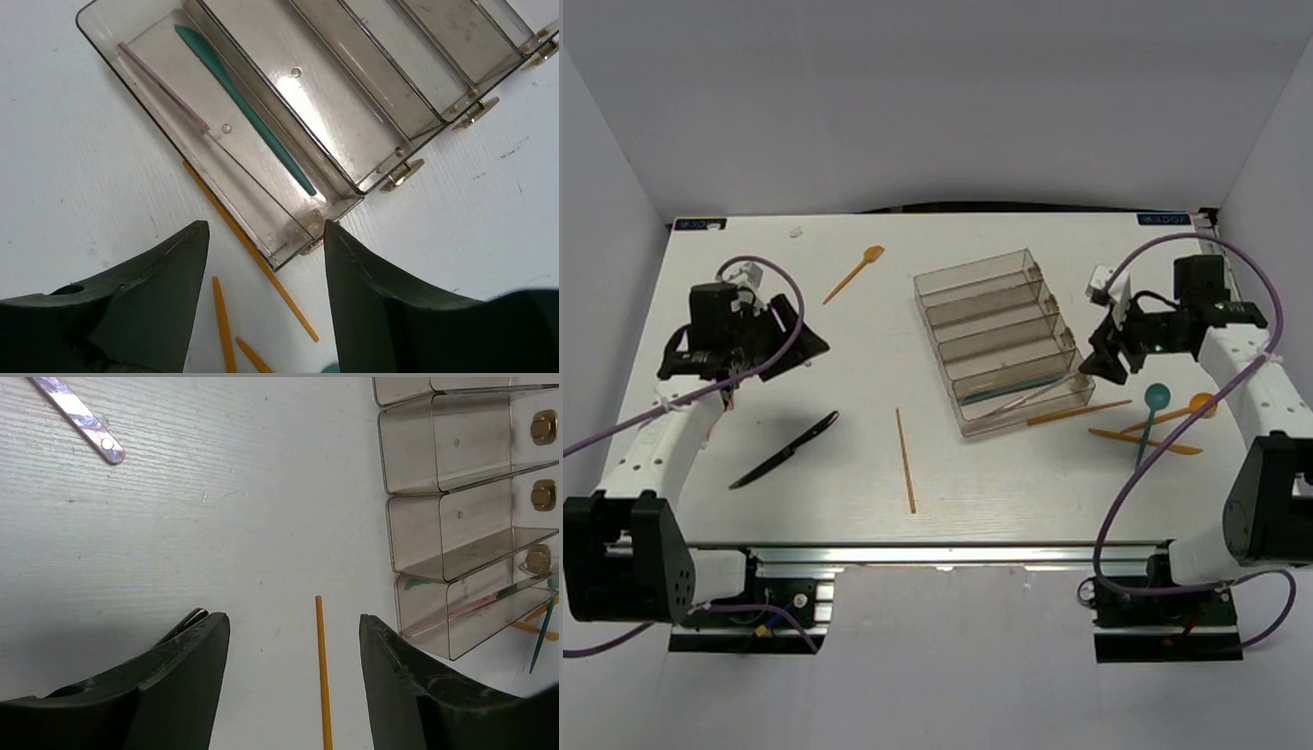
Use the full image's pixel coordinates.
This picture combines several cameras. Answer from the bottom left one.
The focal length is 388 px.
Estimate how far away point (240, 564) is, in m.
0.292
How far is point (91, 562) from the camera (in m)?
0.236
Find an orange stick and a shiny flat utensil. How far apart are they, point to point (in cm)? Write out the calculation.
Orange stick: at (322, 698), depth ≈ 35.6 cm
Shiny flat utensil: at (74, 407), depth ≈ 21.5 cm
Difference across the image ≈ 25.4 cm
Depth difference = 35.6 − 21.5 = 14.1 cm
Straight-line distance = √(difference across the image² + depth difference²) = √(25.4² + 14.1²) = 29.1 cm
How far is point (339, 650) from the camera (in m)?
0.361
